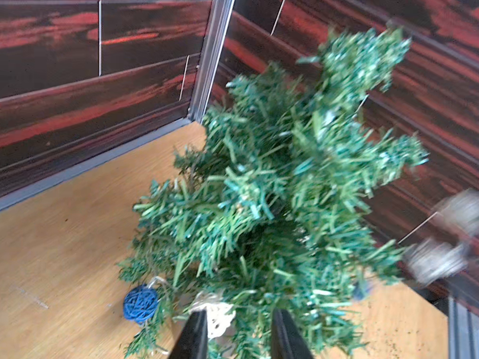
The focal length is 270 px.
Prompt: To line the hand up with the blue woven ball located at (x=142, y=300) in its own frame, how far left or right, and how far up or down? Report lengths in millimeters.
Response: Left by 84 millimeters, then down by 119 millimeters.

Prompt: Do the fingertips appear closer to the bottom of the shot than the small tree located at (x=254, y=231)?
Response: Yes.

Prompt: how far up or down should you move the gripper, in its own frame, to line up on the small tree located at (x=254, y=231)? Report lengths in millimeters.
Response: Down by 44 millimeters.

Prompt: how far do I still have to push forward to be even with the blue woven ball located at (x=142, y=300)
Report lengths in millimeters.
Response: 104 millimeters.

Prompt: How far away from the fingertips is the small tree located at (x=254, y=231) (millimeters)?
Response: 114 millimeters.

